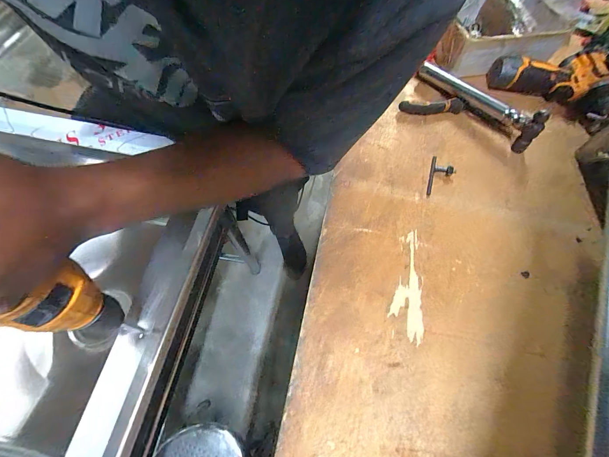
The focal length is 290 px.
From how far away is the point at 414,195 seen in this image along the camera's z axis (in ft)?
1.502

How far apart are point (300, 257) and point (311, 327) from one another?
0.829 metres

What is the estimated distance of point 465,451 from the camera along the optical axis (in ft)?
1.064

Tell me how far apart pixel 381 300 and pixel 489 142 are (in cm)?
35.0

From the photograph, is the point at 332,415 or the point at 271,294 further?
the point at 271,294

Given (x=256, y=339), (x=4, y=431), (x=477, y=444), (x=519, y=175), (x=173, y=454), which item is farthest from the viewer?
(x=256, y=339)

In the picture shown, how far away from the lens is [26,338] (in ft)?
2.216

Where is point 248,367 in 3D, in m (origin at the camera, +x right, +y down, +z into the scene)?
(-0.209, 0.521, 1.091)

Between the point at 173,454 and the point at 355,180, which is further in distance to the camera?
the point at 173,454

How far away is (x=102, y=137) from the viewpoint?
0.519 meters

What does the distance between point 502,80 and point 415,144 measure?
206mm

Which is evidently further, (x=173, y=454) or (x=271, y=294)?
(x=271, y=294)

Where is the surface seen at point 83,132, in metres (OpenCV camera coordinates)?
(-0.387, -0.169, 0.516)

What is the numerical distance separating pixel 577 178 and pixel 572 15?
12.43 inches

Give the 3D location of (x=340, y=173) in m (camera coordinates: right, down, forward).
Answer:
(0.060, -0.090, 0.471)

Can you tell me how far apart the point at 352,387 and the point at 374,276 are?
14.3 cm

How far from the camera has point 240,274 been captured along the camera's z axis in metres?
1.252

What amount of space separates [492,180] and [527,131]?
0.312 feet

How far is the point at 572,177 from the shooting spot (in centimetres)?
47.4

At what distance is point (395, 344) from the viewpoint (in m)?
0.371

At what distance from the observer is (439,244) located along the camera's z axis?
42.0 cm

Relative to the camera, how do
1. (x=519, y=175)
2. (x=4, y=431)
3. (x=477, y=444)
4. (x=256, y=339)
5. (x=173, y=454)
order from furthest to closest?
(x=256, y=339) → (x=173, y=454) → (x=4, y=431) → (x=519, y=175) → (x=477, y=444)

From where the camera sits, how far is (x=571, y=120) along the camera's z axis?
51.0cm
